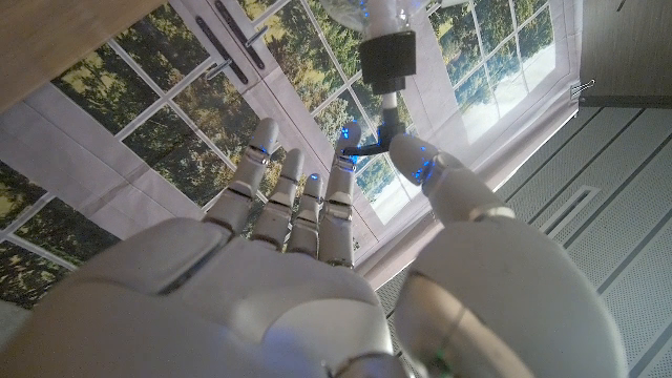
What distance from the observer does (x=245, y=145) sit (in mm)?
531

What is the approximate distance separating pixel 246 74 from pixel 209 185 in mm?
239

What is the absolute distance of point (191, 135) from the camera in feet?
1.602

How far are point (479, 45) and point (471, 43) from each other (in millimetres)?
29

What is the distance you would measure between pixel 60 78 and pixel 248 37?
313 mm

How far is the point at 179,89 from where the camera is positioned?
1.492 feet

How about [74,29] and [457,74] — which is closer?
[74,29]

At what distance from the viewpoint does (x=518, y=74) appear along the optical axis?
746 mm

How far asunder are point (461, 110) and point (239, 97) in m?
0.623

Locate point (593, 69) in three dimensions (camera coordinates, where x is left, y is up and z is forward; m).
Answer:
(-1.816, 0.844, 1.682)

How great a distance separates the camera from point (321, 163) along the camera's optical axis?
0.613 m

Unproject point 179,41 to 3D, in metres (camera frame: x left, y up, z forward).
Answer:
(0.295, 0.264, 0.430)

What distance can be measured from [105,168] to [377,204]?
24.94 inches

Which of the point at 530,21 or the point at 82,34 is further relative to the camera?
the point at 530,21

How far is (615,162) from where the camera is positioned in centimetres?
134.8

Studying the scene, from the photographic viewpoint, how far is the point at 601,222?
3.931 ft

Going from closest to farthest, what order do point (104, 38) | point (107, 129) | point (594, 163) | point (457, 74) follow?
point (104, 38) → point (107, 129) → point (457, 74) → point (594, 163)

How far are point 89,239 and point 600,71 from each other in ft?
9.139

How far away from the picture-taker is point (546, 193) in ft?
4.770

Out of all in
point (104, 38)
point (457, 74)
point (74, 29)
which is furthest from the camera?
point (457, 74)

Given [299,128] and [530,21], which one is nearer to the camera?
[299,128]

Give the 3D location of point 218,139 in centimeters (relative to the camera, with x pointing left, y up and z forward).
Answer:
(26.2, 11.7, 50.8)

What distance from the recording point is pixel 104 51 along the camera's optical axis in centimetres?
40.0
